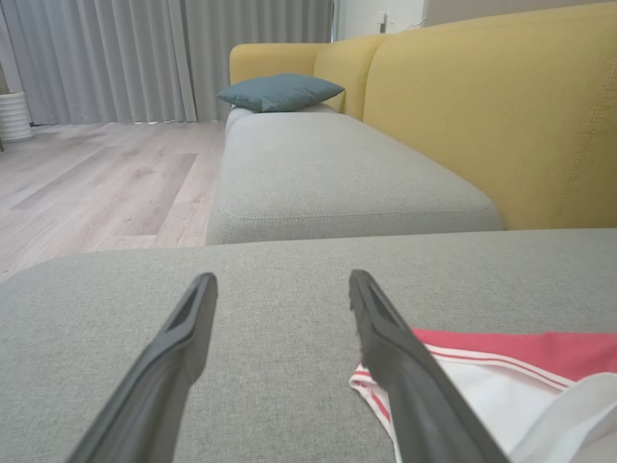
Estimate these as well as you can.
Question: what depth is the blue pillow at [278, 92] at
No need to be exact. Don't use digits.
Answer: five feet

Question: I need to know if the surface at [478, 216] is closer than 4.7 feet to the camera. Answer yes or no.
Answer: yes

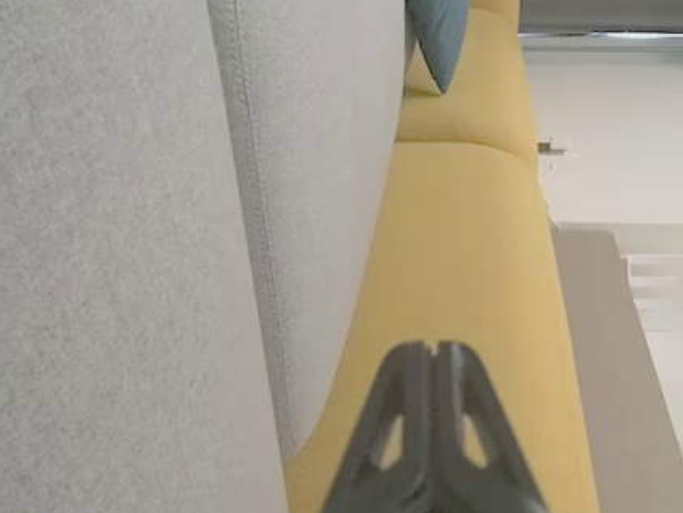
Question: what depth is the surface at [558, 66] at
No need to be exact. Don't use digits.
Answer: eleven feet

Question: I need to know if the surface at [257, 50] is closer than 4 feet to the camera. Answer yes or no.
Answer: yes

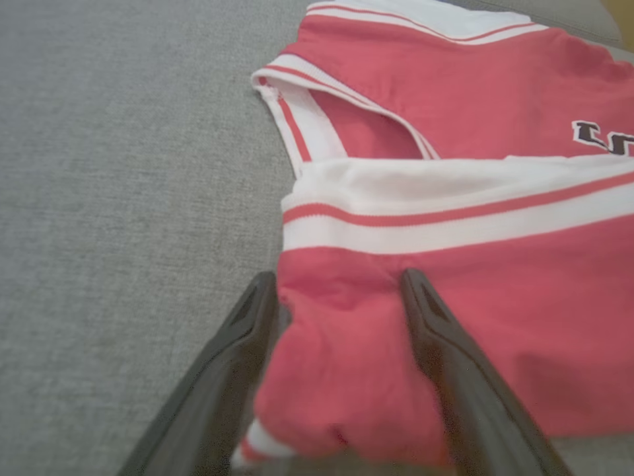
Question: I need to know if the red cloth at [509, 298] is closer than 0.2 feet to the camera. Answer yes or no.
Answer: no

